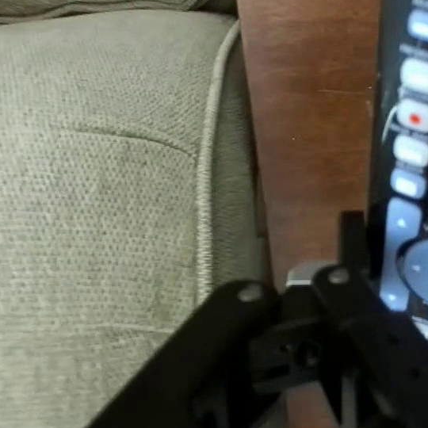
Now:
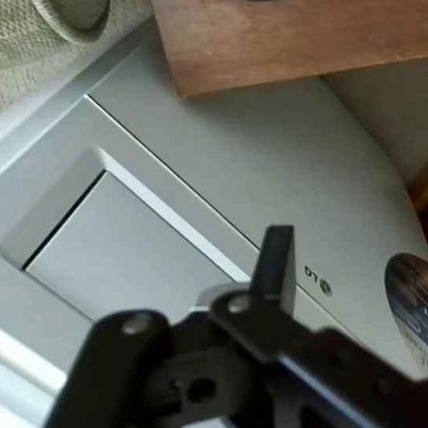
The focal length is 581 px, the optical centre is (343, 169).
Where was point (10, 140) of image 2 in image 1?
out of view
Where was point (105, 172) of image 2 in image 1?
out of view
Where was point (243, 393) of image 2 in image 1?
on the gripper
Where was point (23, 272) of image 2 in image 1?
out of view
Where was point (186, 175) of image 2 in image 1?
out of view
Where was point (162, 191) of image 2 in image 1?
out of view
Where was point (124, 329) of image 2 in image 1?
on the gripper
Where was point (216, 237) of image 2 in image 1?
out of view
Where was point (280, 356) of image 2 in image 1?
on the gripper
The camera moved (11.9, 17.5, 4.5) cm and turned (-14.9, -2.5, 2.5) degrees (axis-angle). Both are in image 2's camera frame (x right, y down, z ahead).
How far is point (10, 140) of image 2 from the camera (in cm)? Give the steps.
In image 1: out of view, so can't triangulate
Depth ≈ 31.8 cm
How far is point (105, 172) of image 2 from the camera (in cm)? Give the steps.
In image 1: out of view, so can't triangulate
Depth ≈ 35.6 cm
